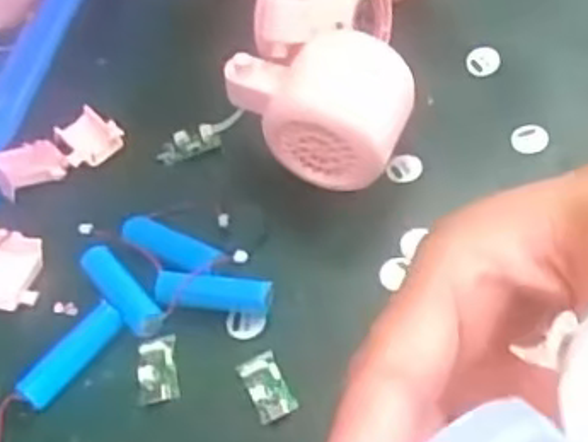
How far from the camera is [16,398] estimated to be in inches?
16.05

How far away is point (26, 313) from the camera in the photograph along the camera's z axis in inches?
17.14

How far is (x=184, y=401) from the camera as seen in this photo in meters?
0.393

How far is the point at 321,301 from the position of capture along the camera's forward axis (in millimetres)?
416

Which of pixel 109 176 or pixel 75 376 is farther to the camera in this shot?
pixel 109 176

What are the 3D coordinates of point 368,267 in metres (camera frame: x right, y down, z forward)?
(0.033, 0.020, 0.423)

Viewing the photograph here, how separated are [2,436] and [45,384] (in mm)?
25

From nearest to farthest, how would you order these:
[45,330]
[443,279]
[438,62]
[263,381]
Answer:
[443,279] < [263,381] < [45,330] < [438,62]

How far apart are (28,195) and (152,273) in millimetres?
84

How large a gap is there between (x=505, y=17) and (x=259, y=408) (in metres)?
0.248

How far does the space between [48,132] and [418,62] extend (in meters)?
0.186

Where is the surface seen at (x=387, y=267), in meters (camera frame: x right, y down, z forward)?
(0.040, 0.020, 0.415)

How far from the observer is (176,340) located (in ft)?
1.345

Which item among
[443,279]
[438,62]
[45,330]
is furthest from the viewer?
[438,62]

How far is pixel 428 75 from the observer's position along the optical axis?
0.473 metres

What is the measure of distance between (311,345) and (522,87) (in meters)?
0.166

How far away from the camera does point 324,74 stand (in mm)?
436

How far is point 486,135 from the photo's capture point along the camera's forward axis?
0.450 meters

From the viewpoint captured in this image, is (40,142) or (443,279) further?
(40,142)

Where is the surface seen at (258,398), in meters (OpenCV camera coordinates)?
(-0.013, 0.069, 0.385)

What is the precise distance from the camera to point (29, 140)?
490mm

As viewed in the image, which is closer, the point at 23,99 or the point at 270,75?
the point at 270,75

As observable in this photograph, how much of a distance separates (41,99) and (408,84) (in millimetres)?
186
